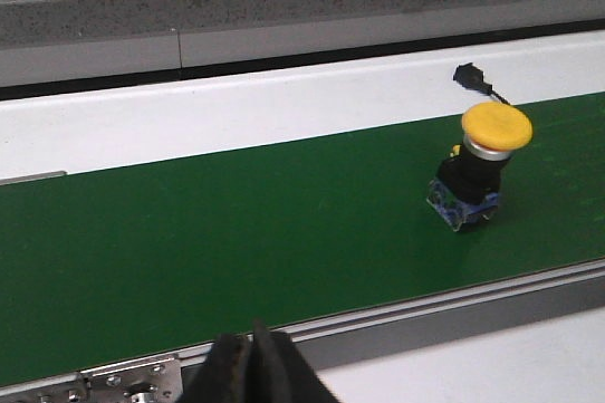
need width of the yellow button located at (497,125)
I need it in centimetres. About 3.7 cm
How far away does the yellow button located at (497,125) sit from the point where this was shot (centimetres)? About 31.0 cm
